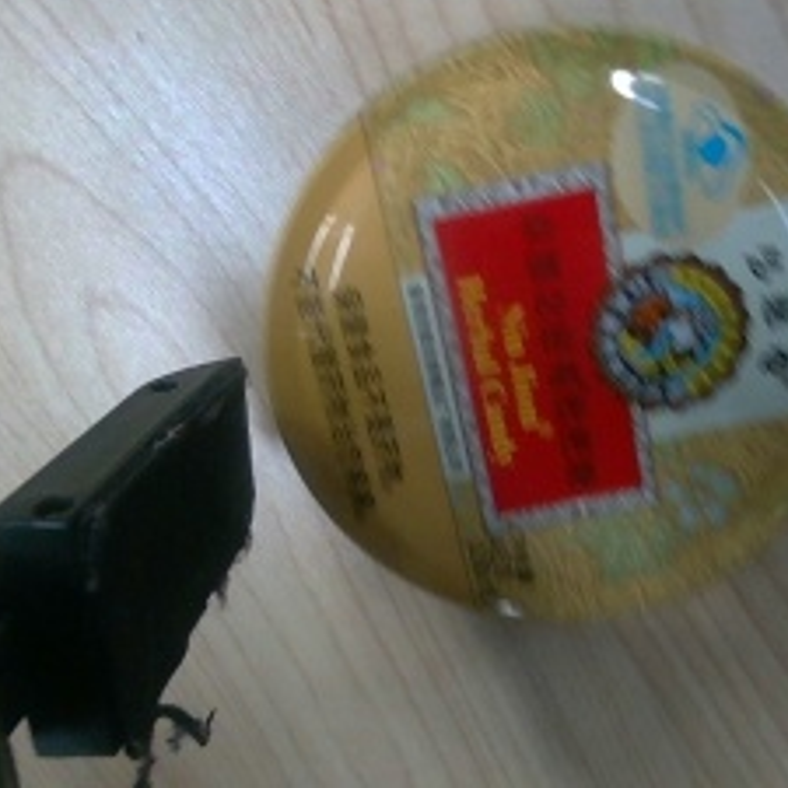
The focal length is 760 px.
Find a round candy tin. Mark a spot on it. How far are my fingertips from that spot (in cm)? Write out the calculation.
Where the fingertips would meet: at (538, 411), depth ≈ 11.2 cm
Round candy tin: at (569, 306), depth ≈ 8.6 cm
Forward = object depth - fingertip depth = 8.6 - 11.2 = -2.6 cm
Right of the fingertips ≈ 0.1 cm
Down from the fingertips ≈ -1.3 cm
Distance = √(forward² + right² + down²) = √((-2.6)² + 0.1² + (-1.3)²) = 2.9 cm
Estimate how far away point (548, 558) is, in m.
0.10
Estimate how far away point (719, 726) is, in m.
0.13
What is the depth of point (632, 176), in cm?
8.2
